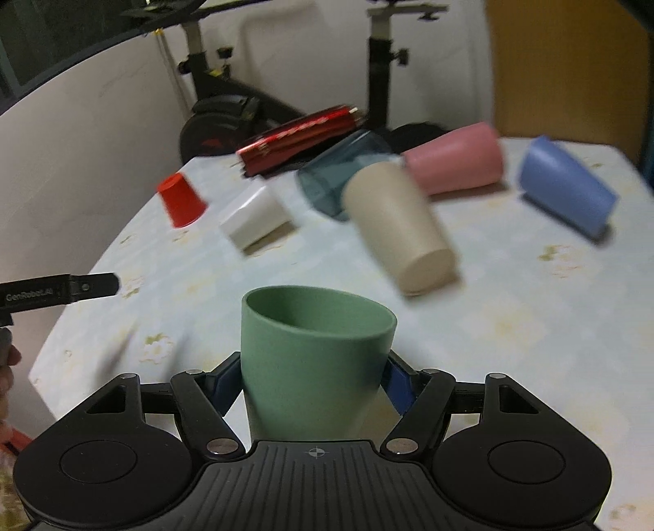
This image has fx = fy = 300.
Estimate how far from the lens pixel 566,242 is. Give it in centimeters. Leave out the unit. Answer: 22
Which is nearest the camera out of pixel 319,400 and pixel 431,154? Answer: pixel 319,400
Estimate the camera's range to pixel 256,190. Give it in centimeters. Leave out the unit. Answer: 29
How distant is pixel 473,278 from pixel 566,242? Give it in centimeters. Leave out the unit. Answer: 11
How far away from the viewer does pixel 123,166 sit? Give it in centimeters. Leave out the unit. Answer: 87
